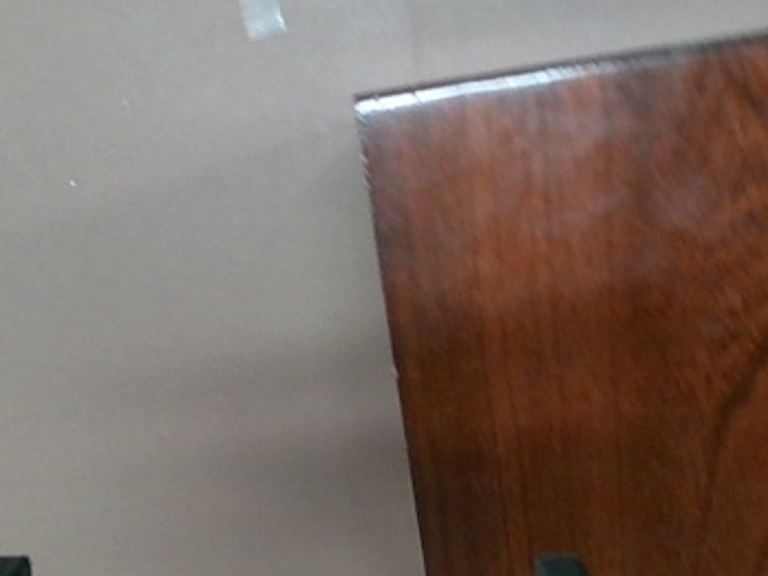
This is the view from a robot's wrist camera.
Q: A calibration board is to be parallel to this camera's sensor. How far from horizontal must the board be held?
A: Around 9 deg.
